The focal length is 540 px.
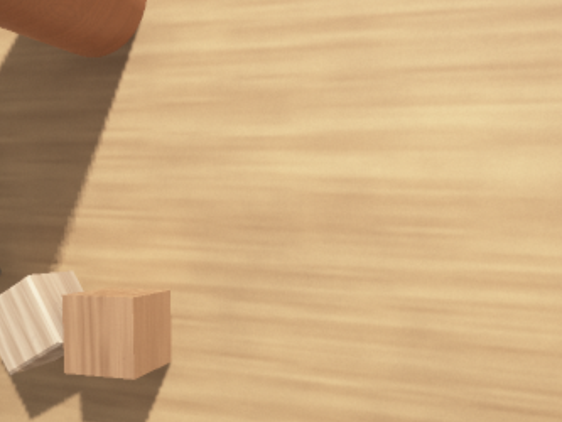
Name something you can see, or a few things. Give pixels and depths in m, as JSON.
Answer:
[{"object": "cube", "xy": [117, 331], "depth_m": 0.198}]

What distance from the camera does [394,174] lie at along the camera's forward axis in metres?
0.206

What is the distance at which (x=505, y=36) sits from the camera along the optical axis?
0.199 metres

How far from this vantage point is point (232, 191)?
0.222 metres

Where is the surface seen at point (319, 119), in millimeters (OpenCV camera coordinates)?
(14, -34, 214)

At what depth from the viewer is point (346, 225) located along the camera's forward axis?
0.686 feet

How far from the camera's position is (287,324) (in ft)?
0.699

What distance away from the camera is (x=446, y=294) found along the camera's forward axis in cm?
19.8

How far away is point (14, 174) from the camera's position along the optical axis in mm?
250

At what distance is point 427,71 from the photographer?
205 millimetres
